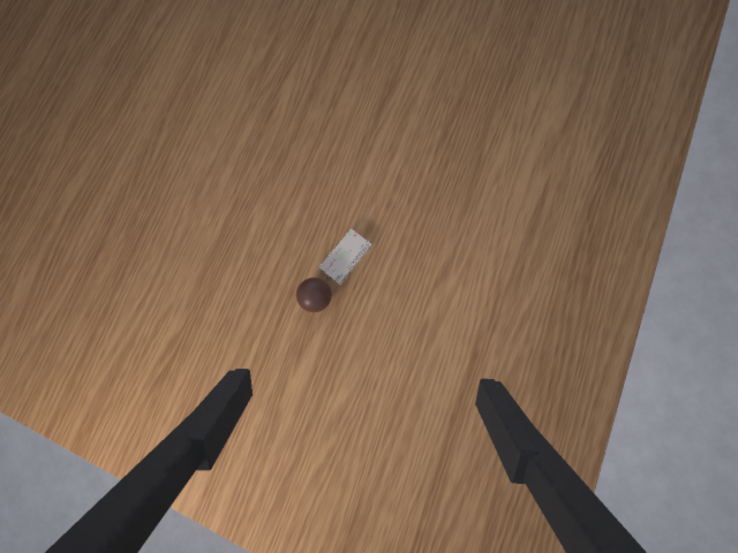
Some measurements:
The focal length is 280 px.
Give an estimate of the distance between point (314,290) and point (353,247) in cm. 7
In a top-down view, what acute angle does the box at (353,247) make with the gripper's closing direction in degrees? 53
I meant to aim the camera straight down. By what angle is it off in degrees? 10
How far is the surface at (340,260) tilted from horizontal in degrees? 0
